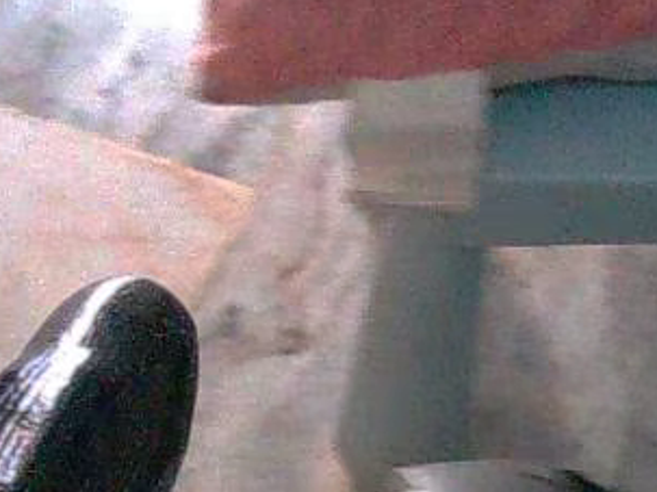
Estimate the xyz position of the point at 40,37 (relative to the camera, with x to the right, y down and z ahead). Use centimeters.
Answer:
(-26.4, -19.3, 85.6)

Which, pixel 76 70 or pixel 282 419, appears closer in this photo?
pixel 282 419

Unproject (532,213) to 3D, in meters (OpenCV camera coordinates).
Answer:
(0.078, -0.012, 0.331)

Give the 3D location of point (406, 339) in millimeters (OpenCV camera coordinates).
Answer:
(41, 48, 455)

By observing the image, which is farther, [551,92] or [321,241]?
[321,241]

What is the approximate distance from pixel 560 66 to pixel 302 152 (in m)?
0.46

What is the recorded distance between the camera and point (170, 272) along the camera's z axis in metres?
0.69

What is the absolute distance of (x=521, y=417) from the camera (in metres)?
0.60

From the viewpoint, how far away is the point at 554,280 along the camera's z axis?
2.182 ft

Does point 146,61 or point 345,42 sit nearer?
point 345,42

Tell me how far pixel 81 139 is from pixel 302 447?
34.6 centimetres

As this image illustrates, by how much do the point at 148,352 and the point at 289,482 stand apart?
0.52 m

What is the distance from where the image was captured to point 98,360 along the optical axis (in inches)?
3.11

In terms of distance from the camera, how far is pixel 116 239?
715 mm

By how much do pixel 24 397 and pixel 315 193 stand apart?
0.66 m

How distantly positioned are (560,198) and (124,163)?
19.99 inches

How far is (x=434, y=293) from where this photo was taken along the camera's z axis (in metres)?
0.42

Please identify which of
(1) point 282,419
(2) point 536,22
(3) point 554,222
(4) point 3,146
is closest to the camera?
(2) point 536,22

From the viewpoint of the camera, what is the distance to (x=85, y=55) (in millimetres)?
840

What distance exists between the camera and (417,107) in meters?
0.31

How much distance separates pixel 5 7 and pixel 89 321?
0.88 m

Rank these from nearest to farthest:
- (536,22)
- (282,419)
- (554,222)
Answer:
1. (536,22)
2. (554,222)
3. (282,419)

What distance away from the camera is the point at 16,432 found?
7.0cm
